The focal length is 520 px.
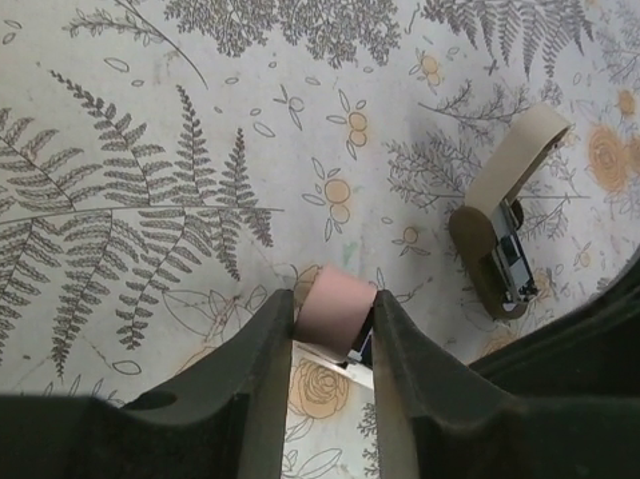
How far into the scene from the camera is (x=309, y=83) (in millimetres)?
232

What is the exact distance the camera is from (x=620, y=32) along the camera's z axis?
1.208ft

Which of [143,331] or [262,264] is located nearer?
[143,331]

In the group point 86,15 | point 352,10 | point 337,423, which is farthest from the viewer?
point 352,10

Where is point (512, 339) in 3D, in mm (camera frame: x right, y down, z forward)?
(100, 52, 266)

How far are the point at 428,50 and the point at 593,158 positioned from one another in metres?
0.141

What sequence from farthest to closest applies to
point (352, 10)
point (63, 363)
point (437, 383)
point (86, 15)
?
point (352, 10) → point (86, 15) → point (63, 363) → point (437, 383)

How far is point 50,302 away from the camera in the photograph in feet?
0.561

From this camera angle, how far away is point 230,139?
0.688ft

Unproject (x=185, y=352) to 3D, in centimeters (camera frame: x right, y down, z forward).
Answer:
(-4.8, 4.1, 18.8)

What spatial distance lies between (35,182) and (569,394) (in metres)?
0.191

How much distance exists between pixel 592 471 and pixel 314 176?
0.657 feet

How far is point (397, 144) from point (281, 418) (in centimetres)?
16.7

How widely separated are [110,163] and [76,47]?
0.142 feet

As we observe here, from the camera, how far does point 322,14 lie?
9.51 inches

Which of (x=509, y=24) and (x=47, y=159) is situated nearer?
(x=47, y=159)

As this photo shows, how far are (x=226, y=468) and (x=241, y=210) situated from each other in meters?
0.151

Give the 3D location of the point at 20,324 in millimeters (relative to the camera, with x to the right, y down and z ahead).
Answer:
(-94, 27, 166)

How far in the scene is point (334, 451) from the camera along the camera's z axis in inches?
8.25

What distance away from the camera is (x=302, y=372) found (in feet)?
0.684

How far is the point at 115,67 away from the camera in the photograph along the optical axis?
193 millimetres

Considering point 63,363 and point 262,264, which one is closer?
point 63,363

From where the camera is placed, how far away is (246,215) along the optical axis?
8.18 inches
